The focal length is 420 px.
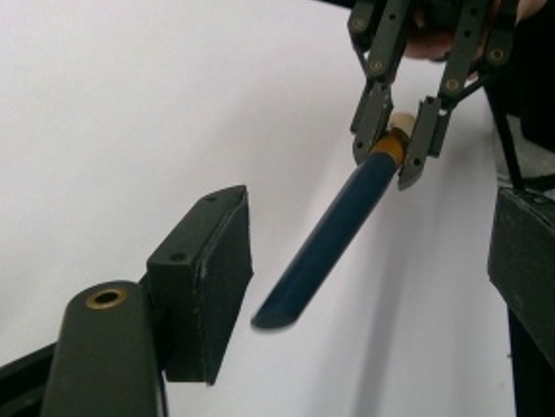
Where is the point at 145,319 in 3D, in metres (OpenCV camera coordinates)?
(-0.020, 0.017, 0.067)

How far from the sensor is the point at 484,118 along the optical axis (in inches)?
15.05

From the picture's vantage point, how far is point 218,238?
0.084 metres

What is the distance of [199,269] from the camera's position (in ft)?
0.246

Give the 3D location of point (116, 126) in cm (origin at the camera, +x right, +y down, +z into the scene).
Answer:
(-11.6, -6.0, 32.2)

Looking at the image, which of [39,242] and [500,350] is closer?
[500,350]

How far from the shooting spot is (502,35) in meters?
0.165

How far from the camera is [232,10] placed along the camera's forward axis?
46.3 cm

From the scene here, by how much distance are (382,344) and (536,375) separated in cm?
9.5

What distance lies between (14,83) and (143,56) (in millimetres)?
100

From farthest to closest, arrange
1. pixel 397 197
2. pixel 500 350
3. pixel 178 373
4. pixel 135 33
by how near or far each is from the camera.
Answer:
pixel 135 33, pixel 397 197, pixel 500 350, pixel 178 373

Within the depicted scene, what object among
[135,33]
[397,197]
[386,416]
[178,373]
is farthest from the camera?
[135,33]

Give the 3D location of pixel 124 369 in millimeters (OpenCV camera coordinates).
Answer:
(-20, 21, 57)

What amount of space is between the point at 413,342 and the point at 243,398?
97 mm

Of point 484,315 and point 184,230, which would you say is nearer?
point 184,230

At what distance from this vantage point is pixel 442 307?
0.245 meters

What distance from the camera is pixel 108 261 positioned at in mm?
247

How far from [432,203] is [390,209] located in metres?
0.036

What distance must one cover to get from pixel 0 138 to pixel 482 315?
33.4 cm

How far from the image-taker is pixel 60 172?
287 mm

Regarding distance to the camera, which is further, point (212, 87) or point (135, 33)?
point (135, 33)

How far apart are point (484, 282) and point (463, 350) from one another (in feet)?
0.178

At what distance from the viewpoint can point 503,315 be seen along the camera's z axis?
245 millimetres
